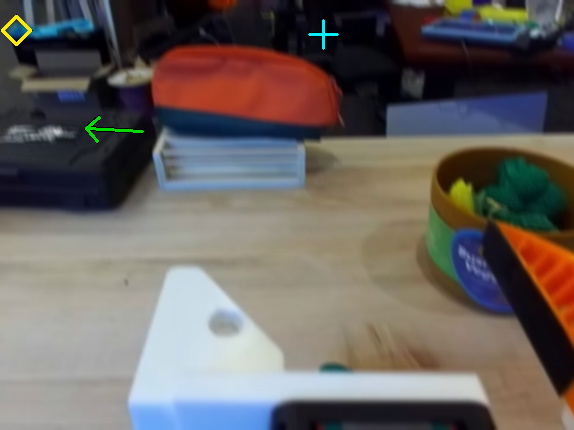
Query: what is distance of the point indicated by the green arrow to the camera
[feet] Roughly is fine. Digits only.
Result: 2
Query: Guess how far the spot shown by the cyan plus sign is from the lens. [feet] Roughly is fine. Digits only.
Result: 7
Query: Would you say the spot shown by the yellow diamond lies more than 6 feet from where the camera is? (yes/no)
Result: Yes.
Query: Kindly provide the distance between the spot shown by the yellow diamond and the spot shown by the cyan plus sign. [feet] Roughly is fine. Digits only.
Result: 6
